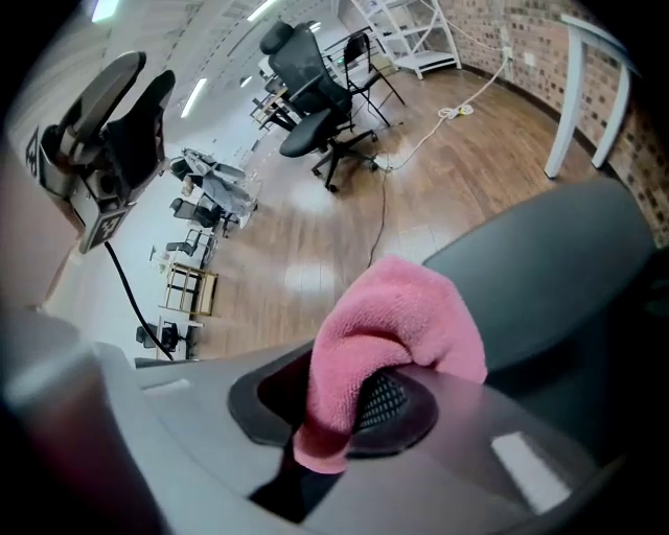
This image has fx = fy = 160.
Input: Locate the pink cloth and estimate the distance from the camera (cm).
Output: x=392, y=325, 7.4 cm
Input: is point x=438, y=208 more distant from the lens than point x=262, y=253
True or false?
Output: False
